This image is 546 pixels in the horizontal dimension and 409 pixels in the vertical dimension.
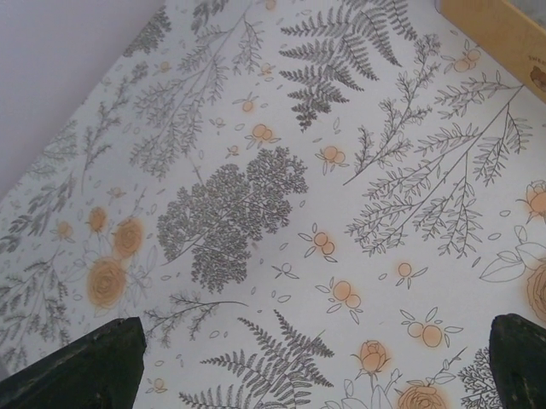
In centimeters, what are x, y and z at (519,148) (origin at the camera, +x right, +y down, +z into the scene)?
(15.1, -3.4, 21.2)

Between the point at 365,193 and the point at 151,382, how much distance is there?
0.21 m

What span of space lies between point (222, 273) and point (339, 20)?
0.687 feet

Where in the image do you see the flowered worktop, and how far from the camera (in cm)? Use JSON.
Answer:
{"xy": [226, 213], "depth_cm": 28.3}

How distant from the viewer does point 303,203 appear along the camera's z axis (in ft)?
0.86

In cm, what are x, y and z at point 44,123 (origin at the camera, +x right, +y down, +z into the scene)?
(-21.6, -7.7, 37.1)

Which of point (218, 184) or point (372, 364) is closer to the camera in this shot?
point (372, 364)

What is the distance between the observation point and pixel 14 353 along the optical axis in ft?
1.12

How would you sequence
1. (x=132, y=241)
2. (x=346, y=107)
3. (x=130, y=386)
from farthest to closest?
(x=132, y=241) → (x=346, y=107) → (x=130, y=386)

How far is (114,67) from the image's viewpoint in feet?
1.17

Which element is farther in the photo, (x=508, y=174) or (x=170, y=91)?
(x=170, y=91)

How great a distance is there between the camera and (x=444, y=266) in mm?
218

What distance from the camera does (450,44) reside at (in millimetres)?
239

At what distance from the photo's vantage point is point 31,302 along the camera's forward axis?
344 millimetres

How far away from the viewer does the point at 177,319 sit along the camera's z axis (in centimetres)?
28.4

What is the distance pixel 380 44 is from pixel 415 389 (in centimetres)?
23.1

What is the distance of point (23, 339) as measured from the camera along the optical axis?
339 millimetres

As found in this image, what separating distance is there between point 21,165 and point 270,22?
281 millimetres
